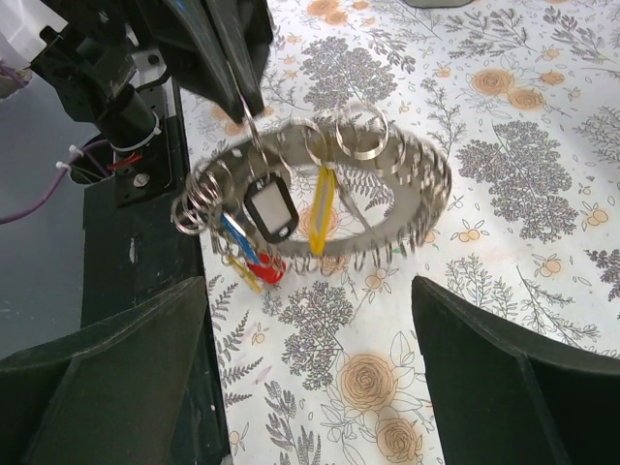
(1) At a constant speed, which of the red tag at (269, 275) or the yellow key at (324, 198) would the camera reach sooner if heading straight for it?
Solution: The yellow key.
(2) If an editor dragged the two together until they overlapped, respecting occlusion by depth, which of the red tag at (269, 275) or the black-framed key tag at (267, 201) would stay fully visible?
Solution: The black-framed key tag.
